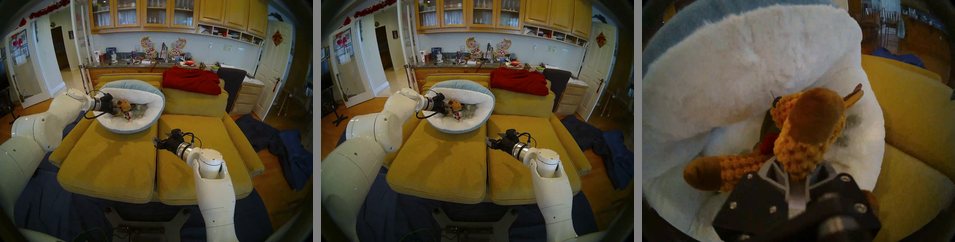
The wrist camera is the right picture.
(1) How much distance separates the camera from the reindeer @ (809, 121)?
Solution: Roughly 7.8 centimeters.
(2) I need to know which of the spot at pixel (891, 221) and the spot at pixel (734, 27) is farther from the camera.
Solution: The spot at pixel (891, 221).
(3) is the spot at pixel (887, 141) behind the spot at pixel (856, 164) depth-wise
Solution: Yes.
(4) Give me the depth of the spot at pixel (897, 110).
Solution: Roughly 36.2 centimeters.
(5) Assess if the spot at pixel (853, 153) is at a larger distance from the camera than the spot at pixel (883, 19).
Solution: No.
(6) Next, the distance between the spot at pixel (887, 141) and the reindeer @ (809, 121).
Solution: Roughly 39.1 centimeters.
